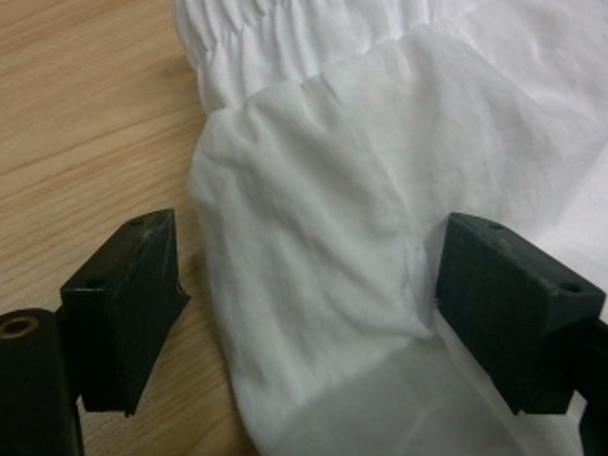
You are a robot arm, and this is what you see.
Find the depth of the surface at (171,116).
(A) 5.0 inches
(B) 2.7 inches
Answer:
(A)
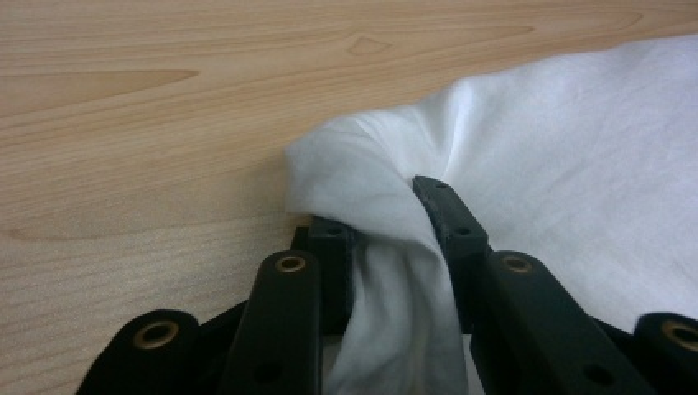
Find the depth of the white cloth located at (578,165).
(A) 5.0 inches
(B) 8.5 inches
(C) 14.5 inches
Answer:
(A)
